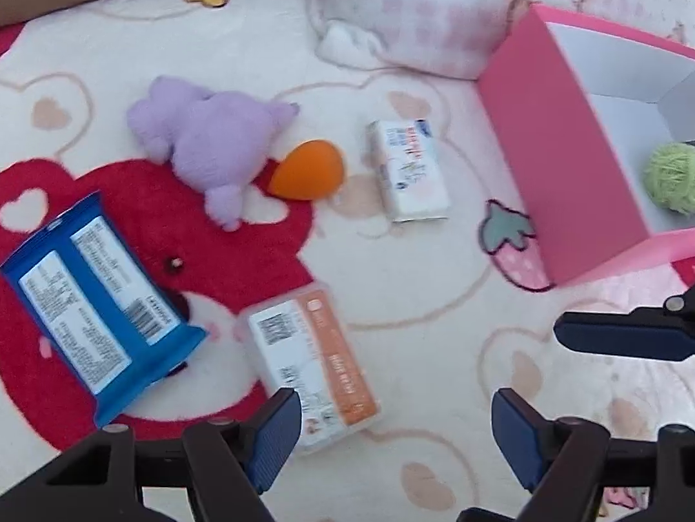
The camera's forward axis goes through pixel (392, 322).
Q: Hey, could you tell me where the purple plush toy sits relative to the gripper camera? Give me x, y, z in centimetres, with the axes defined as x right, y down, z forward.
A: (-11.1, -9.5, 28.2)
